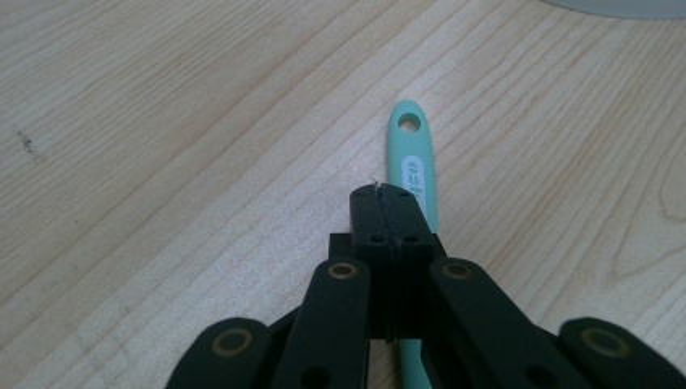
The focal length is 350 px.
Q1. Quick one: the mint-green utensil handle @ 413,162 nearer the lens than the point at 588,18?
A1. yep

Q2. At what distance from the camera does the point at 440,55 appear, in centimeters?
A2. 13.0 centimeters

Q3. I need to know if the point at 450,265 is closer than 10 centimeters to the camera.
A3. yep

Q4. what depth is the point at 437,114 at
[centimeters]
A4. 12.5 centimeters

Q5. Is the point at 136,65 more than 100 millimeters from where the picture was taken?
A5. yep

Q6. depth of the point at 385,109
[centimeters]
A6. 12.5 centimeters

